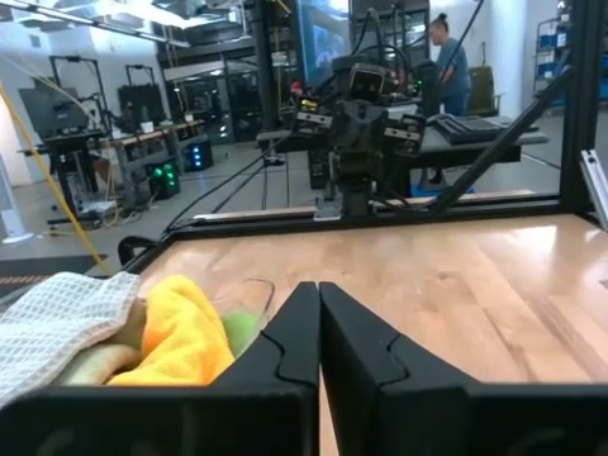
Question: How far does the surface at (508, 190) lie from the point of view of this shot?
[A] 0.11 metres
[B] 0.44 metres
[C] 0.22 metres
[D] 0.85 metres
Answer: [D]

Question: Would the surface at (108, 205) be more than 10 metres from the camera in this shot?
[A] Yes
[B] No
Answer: [B]

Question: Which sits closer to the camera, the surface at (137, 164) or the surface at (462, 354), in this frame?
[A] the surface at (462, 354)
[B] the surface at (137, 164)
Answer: [A]

